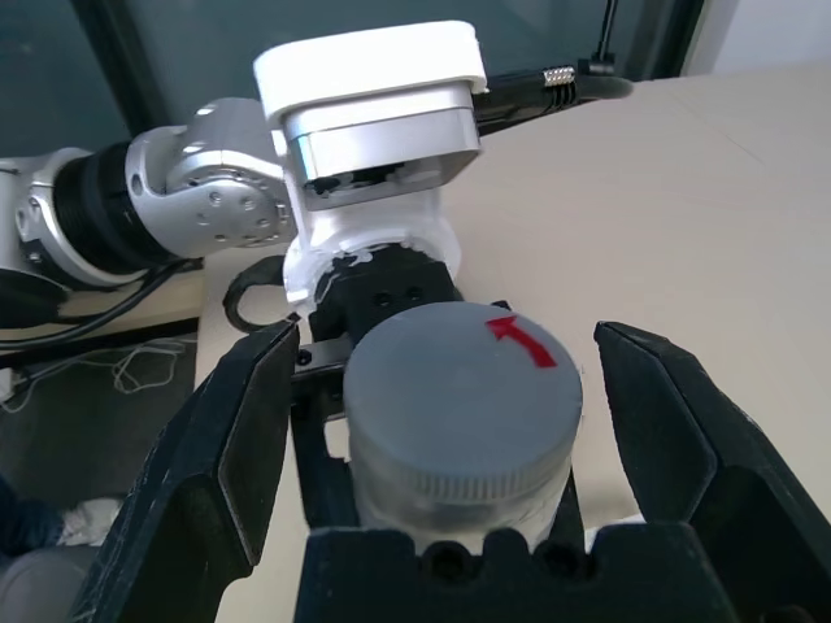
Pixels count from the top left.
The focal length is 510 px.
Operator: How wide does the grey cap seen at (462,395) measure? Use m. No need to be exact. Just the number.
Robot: 0.05
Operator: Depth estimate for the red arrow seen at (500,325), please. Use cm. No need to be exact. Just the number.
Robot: 12
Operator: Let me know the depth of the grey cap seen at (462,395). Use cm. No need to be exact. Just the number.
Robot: 10
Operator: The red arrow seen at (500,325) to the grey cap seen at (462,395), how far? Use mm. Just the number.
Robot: 22
